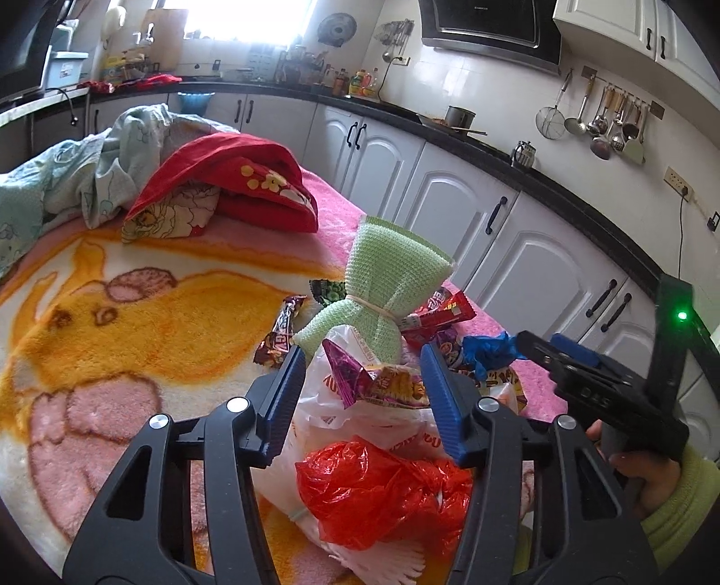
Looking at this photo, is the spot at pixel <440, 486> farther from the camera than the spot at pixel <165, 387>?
No
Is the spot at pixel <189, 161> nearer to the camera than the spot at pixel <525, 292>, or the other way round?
spot at pixel <189, 161>
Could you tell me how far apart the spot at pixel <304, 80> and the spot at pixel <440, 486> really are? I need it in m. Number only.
2.142
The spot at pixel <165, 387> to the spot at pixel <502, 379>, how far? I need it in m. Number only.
0.288
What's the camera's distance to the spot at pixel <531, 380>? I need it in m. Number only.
0.279
